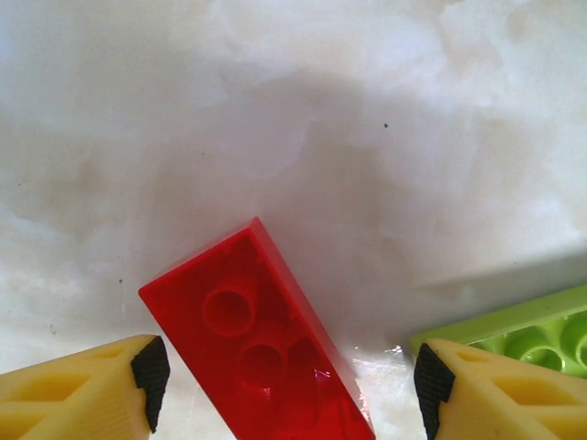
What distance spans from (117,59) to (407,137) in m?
0.083

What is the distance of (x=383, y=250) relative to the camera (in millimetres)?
106

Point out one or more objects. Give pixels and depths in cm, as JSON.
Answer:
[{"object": "red brick", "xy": [261, 348], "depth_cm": 8.9}, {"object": "green brick", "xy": [527, 332], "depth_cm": 10.0}]

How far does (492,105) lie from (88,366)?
0.117m

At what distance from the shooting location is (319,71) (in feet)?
0.320

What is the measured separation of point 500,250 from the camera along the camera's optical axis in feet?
0.344

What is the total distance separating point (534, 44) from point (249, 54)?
3.00 inches

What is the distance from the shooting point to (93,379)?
6.8 centimetres

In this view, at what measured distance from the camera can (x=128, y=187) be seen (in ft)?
0.343

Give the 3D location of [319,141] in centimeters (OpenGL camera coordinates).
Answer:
(0.9, 2.3, -10.1)

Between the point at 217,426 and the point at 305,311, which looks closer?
the point at 305,311

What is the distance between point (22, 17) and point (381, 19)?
0.097 meters

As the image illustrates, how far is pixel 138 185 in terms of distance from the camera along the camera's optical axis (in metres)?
0.104

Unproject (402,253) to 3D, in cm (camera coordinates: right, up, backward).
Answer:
(3.4, -0.9, -10.6)

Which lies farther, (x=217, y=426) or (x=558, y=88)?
(x=217, y=426)

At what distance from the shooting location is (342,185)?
0.338 feet

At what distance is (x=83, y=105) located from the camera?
10.1 centimetres
